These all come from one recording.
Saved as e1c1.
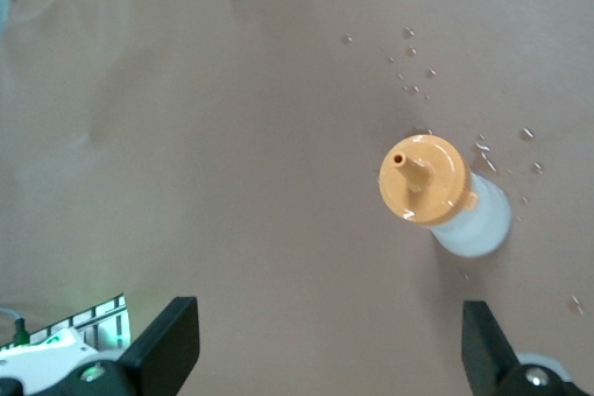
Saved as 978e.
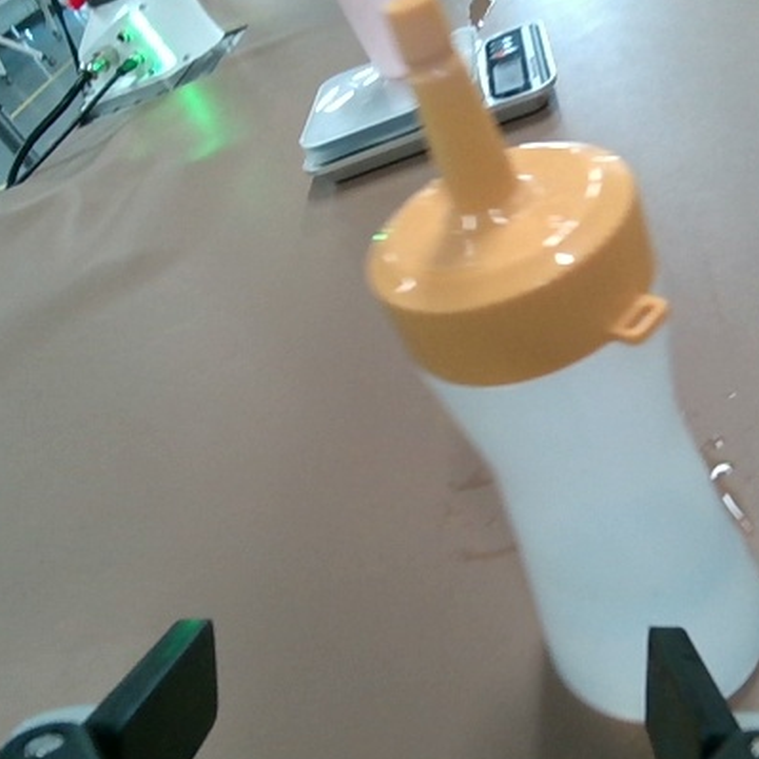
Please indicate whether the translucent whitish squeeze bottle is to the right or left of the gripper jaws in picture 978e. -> right
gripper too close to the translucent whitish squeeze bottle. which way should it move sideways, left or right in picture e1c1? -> left
